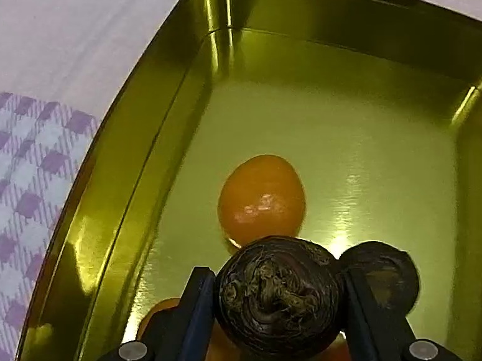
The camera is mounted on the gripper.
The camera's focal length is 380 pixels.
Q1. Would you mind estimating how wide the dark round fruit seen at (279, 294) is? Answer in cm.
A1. 3.6 cm.

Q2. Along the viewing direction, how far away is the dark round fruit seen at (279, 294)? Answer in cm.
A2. 10.0 cm.

